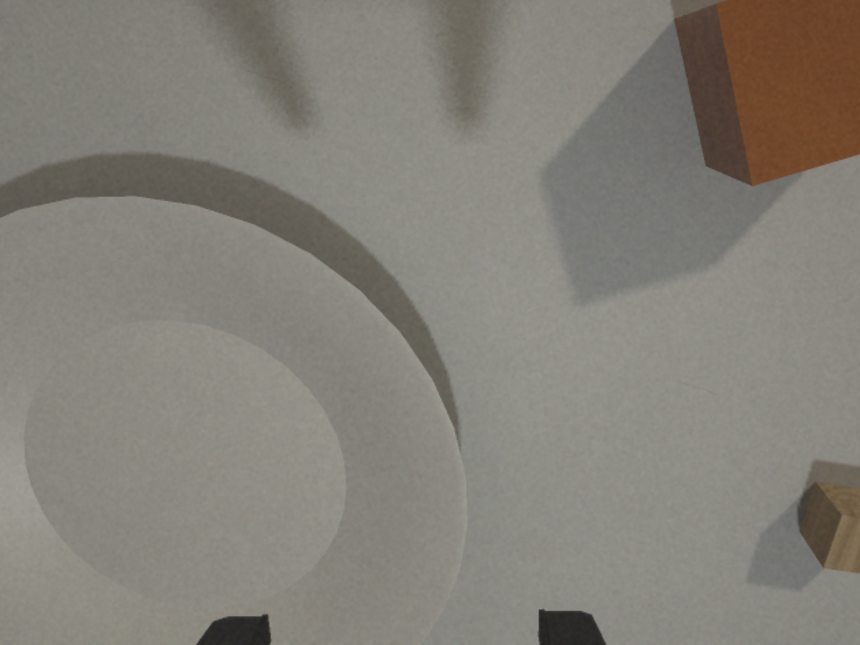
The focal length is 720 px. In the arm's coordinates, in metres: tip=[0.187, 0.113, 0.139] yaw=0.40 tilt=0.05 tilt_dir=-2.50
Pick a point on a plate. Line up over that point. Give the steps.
Plate: pixel (164, 437)
Going straight down, the gripper lands at: (459, 324)
Offset right in the image ≈ -0.099 m
Offset up in the image ≈ -0.039 m
Image right, in the arm's axes = (cos(yaw), sin(yaw)) = (cos(0.40), sin(0.40)) = (0.921, 0.389)
Image up, in the arm's axes = (-sin(yaw), cos(yaw)) = (-0.389, 0.921)
Move = offset right * image right + offset up * image up = -0.099 * (0.921, 0.389) + (-0.039) * (-0.389, 0.921) = (-0.076, -0.074) m
Target = tip + move = (0.187, 0.113) + (-0.076, -0.074) = (0.111, 0.039) m
Distance to move = sqrt((-0.076)^2 + (-0.074)^2) = 0.106 m
Already lined up (within 0.02 m)? 0.106 >= 0.02, so no
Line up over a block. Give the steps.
Block: pixel (851, 529)
Going straight down, the gripper lands at: (459, 324)
Offset right in the image ≈ 0.120 m
Offset up in the image ≈ -0.060 m
Image right, in the arm's axes = (cos(yaw), sin(yaw)) = (cos(0.40), sin(0.40)) = (0.921, 0.389)
Image up, in the arm's axes = (-sin(yaw), cos(yaw)) = (-0.389, 0.921)
Move = offset right * image right + offset up * image up = 0.120 * (0.921, 0.389) + (-0.060) * (-0.389, 0.921) = (0.134, -0.009) m
Target = tip + move = (0.187, 0.113) + (0.134, -0.009) = (0.321, 0.104) m
Distance to move = sqrt(0.134^2 + (-0.009)^2) = 0.134 m
Already lined up (within 0.02 m)? 0.134 >= 0.02, so no
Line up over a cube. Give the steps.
Cube: pixel (805, 78)
Going straight down, the gripper lands at: (459, 324)
Offset right in the image ≈ 0.081 m
Offset up in the image ≈ 0.072 m
Image right, in the arm's axes = (cos(yaw), sin(yaw)) = (cos(0.40), sin(0.40)) = (0.921, 0.389)
Image up, in the arm's axes = (-sin(yaw), cos(yaw)) = (-0.389, 0.921)
Move = offset right * image right + offset up * image up = 0.081 * (0.921, 0.389) + 0.072 * (-0.389, 0.921) = (0.047, 0.098) m
Target = tip + move = (0.187, 0.113) + (0.047, 0.098) = (0.234, 0.211) m
Distance to move = sqrt(0.047^2 + 0.098^2) = 0.109 m
Already lined up (within 0.02 m)? 0.109 >= 0.02, so no
